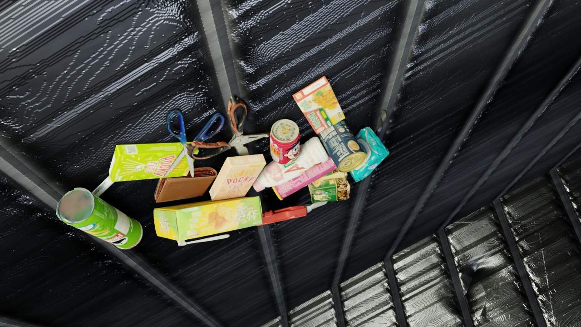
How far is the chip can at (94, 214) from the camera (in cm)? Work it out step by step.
Edge pixels: (60, 199), (141, 239)
True size across the line of sight ~ 18.5 cm
Apparent size = sqrt((141 - 60)**2 + (239 - 199)**2) = 90 px
Focal length ~ 420 px
Depth = focal length * true size / apparent size = 420 * 18.5 / 90 = 86.3 cm
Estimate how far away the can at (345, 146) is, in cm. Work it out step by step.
Edge pixels: (330, 126), (356, 167)
True size across the line of sight ~ 11.7 cm
Apparent size = sqrt((356 - 330)**2 + (167 - 126)**2) = 49 px
Depth = focal length * true size / apparent size = 420 * 11.7 / 49 = 100.3 cm
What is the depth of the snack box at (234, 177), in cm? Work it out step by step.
Edge pixels: (211, 199), (263, 155)
True size across the line of sight ~ 15.3 cm
Apparent size = sqrt((263 - 211)**2 + (199 - 155)**2) = 68 px
Depth = focal length * true size / apparent size = 420 * 15.3 / 68 = 94.5 cm
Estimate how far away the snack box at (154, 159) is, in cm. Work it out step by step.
Edge pixels: (109, 167), (187, 161)
True size across the line of sight ~ 15.2 cm
Apparent size = sqrt((187 - 109)**2 + (167 - 161)**2) = 78 px
Depth = focal length * true size / apparent size = 420 * 15.2 / 78 = 81.8 cm
